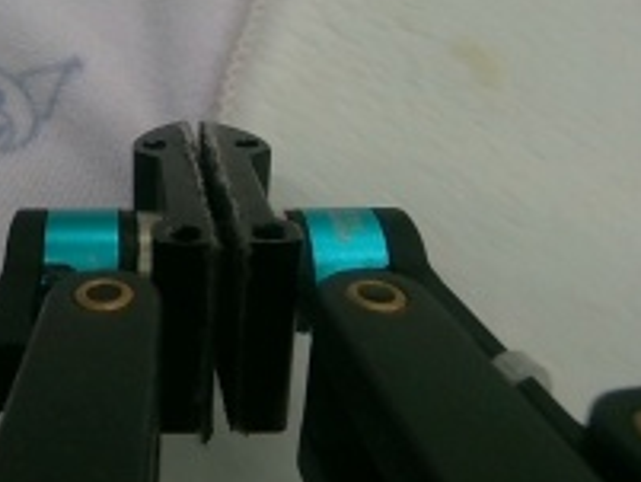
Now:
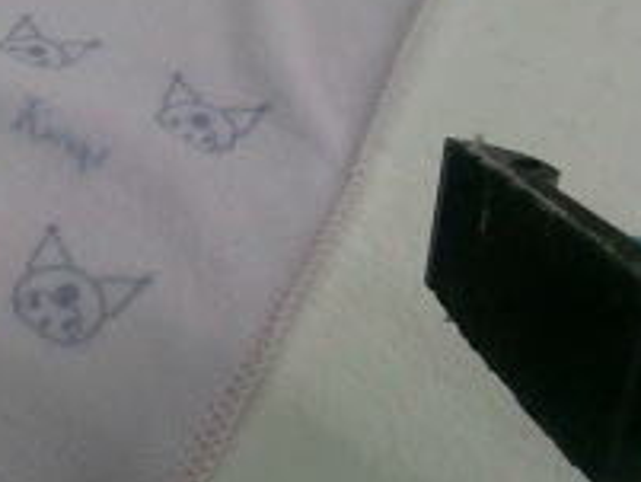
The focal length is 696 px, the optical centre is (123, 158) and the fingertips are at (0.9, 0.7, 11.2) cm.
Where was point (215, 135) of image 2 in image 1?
out of view
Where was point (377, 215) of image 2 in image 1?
out of view
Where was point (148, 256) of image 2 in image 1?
[70, 42]
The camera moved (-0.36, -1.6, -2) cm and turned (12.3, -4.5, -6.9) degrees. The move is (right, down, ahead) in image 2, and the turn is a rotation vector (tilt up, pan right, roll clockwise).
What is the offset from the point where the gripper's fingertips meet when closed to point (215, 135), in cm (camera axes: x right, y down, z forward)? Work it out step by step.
Match in image 1: out of view, so can't triangulate
Depth by eye: about 17.8 cm
Right of the camera = (x - centre x) * depth / focal length = (215 - 123) * 17.8 / 696 = 2.4 cm
Down from the camera = (y - centre y) * depth / focal length = (135 - 158) * 17.8 / 696 = -0.6 cm
Offset = (right, down, depth) - fingertips = (2.4, -0.6, 17.8) - (0.9, 0.7, 11.2) = (1.5, -1.3, 6.6) cm
If I closed now, would that point be between the fingertips? no
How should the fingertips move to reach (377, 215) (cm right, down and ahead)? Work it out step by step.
Match in image 1: out of view, so can't triangulate
Depth by eye: about 15.9 cm
Right of the camera = (x - centre x) * depth / focal length = (377 - 123) * 15.9 / 696 = 5.8 cm
Down from the camera = (y - centre y) * depth / focal length = (215 - 158) * 15.9 / 696 = 1.3 cm
Offset = (right, down, depth) - fingertips = (5.8, 1.3, 15.9) - (0.9, 0.7, 11.2) = (4.9, 0.6, 4.7) cm
If I closed now, would that point be between the fingertips? no
